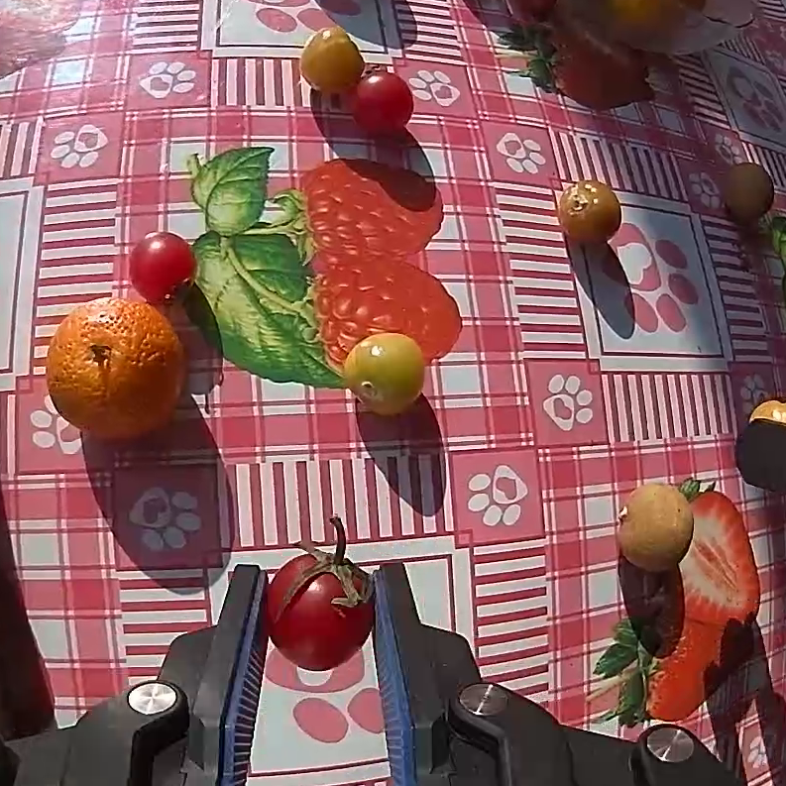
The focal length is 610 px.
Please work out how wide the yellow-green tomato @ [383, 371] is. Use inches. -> 0.8
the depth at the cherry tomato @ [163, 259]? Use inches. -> 6.3
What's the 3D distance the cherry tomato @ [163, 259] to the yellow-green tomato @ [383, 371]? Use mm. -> 67
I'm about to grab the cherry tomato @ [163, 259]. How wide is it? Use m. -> 0.019
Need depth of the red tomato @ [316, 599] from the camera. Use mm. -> 110
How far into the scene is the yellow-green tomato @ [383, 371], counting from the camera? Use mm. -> 162
